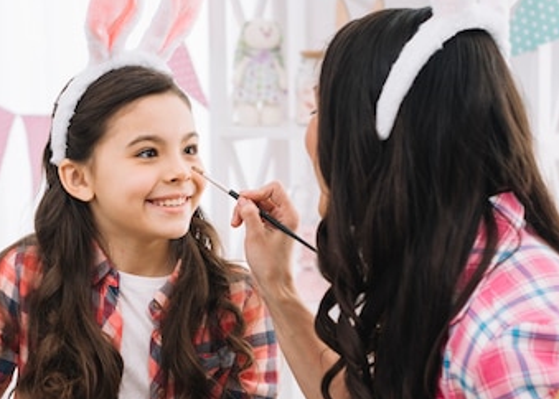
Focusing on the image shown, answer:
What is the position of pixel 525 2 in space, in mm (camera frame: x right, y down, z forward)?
(439, -352, 2478)

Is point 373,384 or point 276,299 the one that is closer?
point 373,384

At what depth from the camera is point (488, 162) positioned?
1.41 metres

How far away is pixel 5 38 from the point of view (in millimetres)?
3303

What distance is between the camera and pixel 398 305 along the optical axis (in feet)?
4.55

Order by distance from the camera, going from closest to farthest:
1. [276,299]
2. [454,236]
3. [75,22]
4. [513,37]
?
[454,236] → [276,299] → [513,37] → [75,22]

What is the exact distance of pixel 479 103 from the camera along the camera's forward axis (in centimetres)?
139

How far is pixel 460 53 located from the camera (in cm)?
141

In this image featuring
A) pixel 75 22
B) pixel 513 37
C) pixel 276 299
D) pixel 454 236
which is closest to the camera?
pixel 454 236

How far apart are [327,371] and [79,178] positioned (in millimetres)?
486

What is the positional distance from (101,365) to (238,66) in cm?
119

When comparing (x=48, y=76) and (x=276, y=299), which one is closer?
(x=276, y=299)

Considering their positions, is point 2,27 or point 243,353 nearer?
point 243,353

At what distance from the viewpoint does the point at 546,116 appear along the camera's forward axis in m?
2.64

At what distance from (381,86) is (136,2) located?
0.55m

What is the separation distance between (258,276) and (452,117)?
1.80 ft

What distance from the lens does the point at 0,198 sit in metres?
3.37

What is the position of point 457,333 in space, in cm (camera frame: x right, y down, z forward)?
(17, 13, 132)

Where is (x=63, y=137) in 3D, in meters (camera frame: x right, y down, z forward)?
(-0.31, -0.09, 1.93)

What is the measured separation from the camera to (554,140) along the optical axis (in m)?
2.66

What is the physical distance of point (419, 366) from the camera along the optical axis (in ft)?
4.47

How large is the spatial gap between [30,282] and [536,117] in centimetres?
115

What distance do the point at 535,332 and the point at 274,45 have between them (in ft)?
5.59
